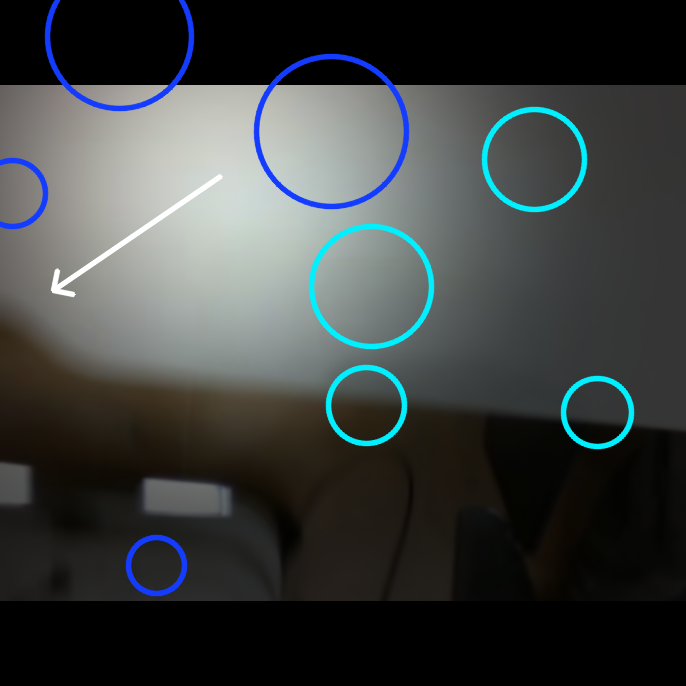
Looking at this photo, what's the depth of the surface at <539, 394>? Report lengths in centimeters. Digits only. 41.6
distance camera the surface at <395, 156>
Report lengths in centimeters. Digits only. 40.6
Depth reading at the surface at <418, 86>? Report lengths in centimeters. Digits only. 40.5
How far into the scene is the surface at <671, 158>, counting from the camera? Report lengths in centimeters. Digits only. 41.4
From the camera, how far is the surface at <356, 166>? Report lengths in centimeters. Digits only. 40.5
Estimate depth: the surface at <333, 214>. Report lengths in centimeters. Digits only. 40.5
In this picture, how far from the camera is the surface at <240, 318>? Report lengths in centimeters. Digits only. 40.3
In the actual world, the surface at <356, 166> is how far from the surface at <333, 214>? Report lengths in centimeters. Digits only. 2.9
